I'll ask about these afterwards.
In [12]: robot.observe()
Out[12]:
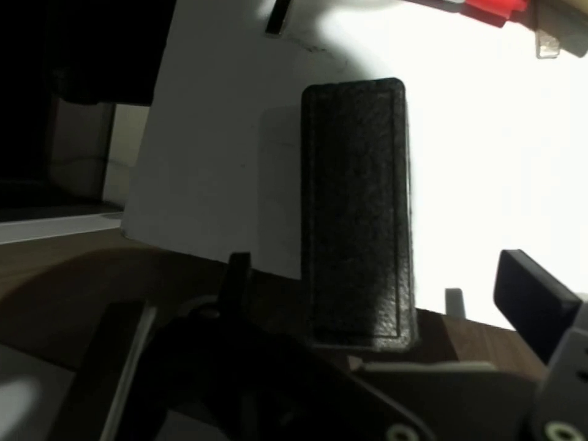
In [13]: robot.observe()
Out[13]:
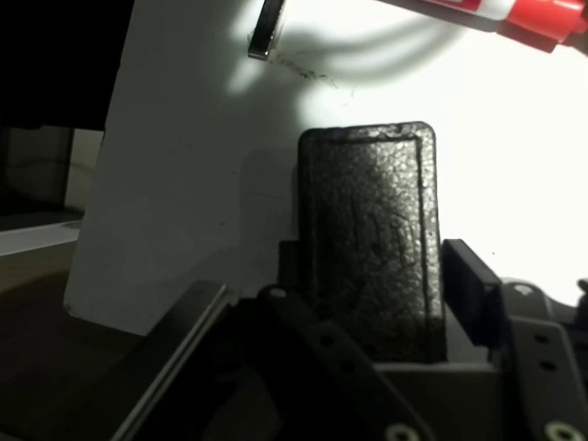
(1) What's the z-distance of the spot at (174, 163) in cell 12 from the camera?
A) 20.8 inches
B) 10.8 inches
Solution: B
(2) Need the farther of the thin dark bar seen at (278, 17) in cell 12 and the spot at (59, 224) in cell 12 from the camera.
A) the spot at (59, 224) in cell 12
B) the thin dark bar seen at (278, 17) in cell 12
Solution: A
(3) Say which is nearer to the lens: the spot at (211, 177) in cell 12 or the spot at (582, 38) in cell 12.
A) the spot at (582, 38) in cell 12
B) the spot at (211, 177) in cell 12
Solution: A
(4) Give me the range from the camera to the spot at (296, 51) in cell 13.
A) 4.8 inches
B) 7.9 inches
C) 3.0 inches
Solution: B
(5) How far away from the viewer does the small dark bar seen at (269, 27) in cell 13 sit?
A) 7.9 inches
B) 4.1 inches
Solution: A
